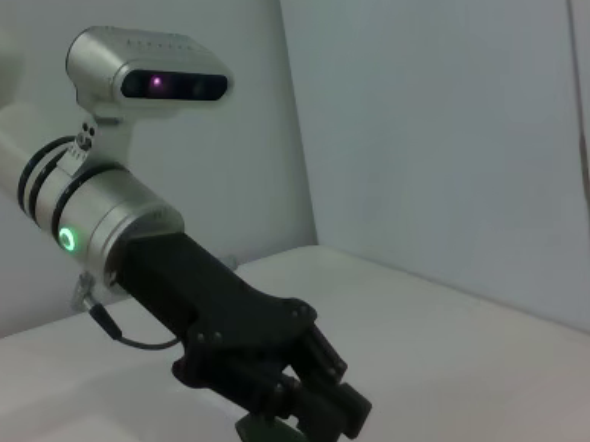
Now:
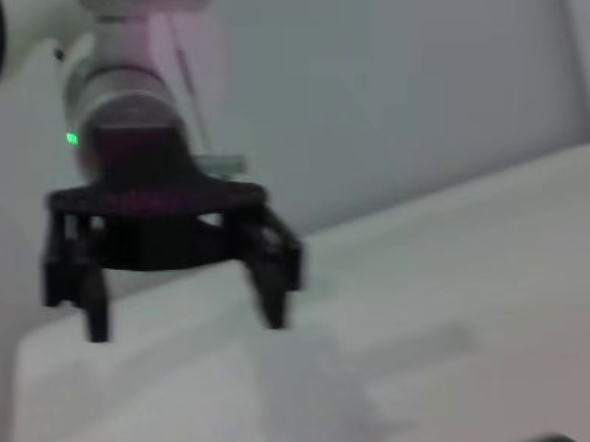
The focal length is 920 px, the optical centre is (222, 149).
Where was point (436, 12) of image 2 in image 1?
[187, 122]
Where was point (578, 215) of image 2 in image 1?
hidden
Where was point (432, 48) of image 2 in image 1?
[182, 153]
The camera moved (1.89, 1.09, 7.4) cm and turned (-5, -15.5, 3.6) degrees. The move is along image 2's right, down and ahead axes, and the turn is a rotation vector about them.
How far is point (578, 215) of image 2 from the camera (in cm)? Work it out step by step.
Match in image 1: hidden, so can't triangulate
Depth by eye ≈ 77.9 cm
